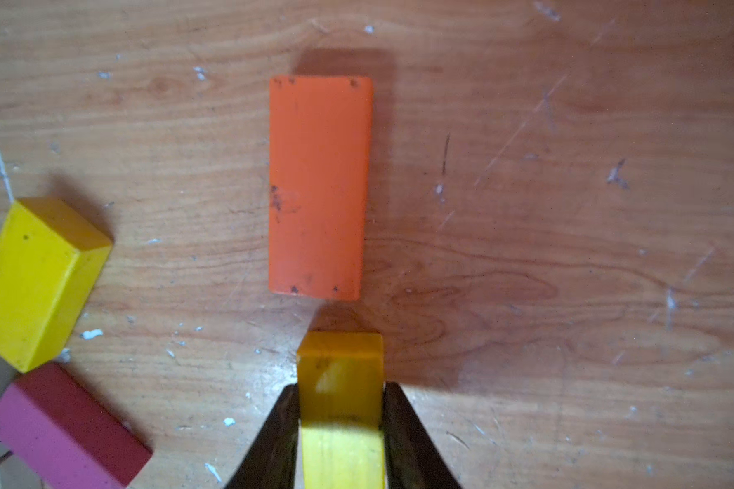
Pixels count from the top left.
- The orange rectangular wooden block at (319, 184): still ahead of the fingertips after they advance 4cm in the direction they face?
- no
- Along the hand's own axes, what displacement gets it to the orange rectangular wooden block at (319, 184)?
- 0.8cm to the left, then 6.5cm up, then 1.8cm forward
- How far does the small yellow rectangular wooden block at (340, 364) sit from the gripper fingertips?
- 1.9cm
